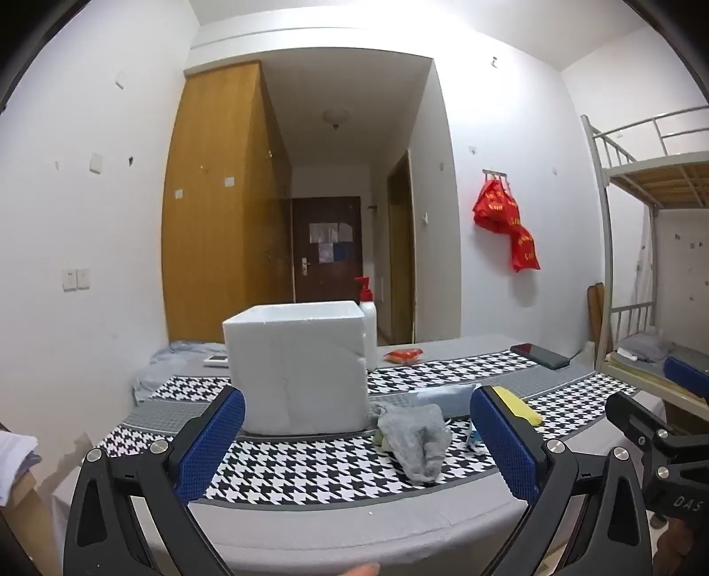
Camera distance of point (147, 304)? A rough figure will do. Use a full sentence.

From the lens, point (147, 304) is about 1.2 m away.

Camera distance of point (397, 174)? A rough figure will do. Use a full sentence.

From the lens, point (397, 174) is about 2.6 m away.

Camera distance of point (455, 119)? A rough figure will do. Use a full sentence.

From the lens, point (455, 119) is about 1.4 m away.

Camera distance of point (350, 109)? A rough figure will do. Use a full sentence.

From the lens, point (350, 109) is about 2.2 m away.

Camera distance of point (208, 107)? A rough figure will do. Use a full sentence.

From the lens, point (208, 107) is about 1.3 m away.

